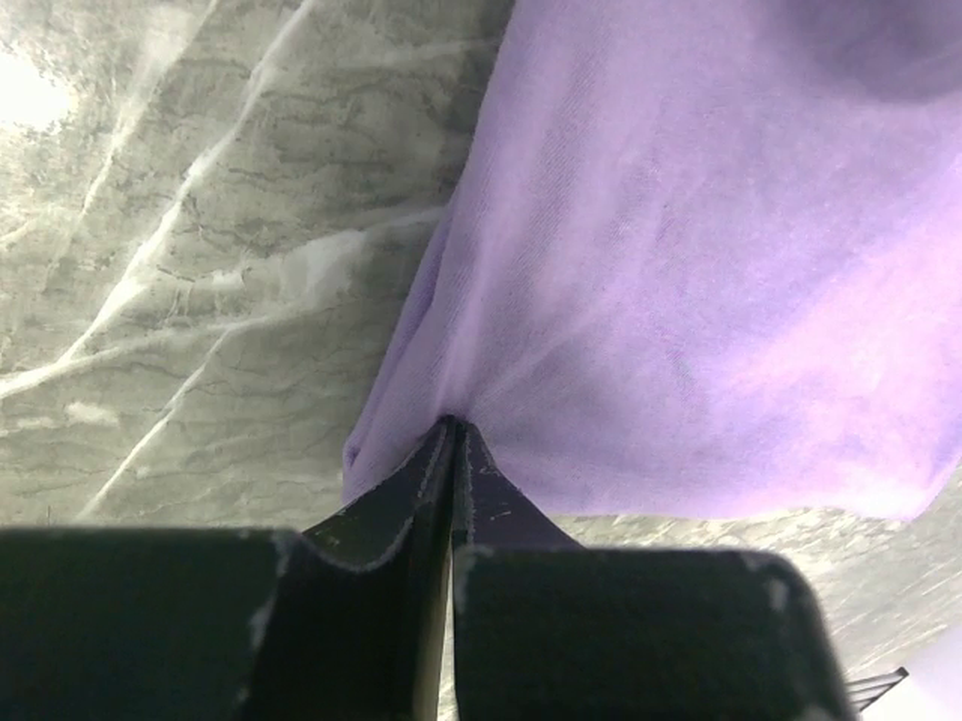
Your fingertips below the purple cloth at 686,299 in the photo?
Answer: yes
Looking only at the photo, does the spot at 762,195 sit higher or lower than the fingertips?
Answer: higher
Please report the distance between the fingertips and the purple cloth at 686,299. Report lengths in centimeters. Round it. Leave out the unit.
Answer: 7
